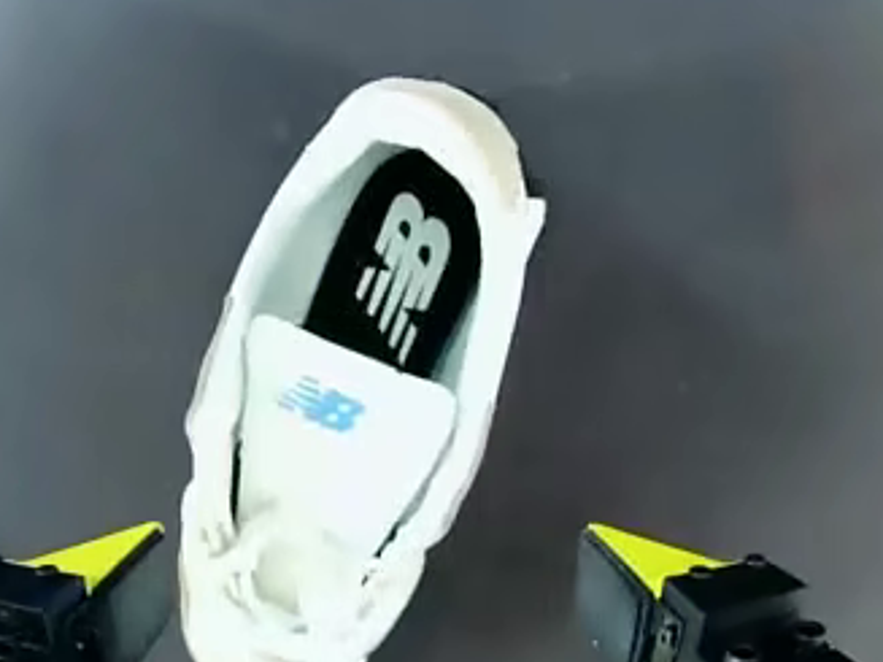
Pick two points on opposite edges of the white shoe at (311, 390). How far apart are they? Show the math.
True size ≈ 9.0 cm
Opposite edges: (209, 353), (480, 452)
Apparent size = sqrt((480 - 209)^2 + (452 - 353)^2) = 289 px
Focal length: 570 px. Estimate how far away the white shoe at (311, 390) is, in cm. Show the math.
Depth = focal length * true size / apparent size = 570 * 9.0 / 289 = 17.8 cm
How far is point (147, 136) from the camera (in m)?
0.27
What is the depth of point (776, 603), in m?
0.06
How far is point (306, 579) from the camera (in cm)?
17.9
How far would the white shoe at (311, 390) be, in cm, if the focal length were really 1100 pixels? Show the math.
Depth = focal length * true size / apparent size = 1100 * 9.0 / 289 = 34.3 cm
